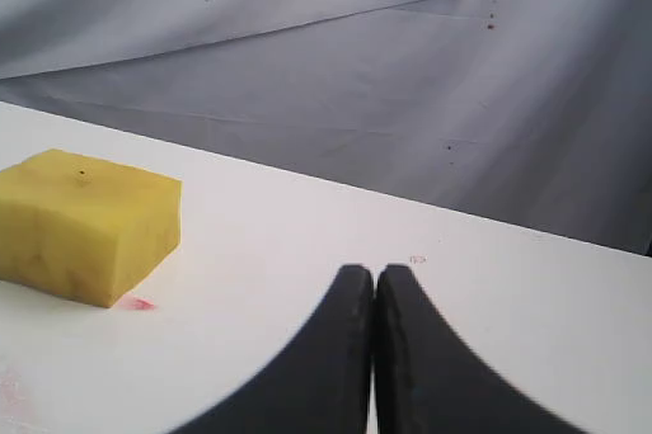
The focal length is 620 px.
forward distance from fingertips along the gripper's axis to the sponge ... 0.249 metres
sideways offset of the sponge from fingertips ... 0.180 metres to the left
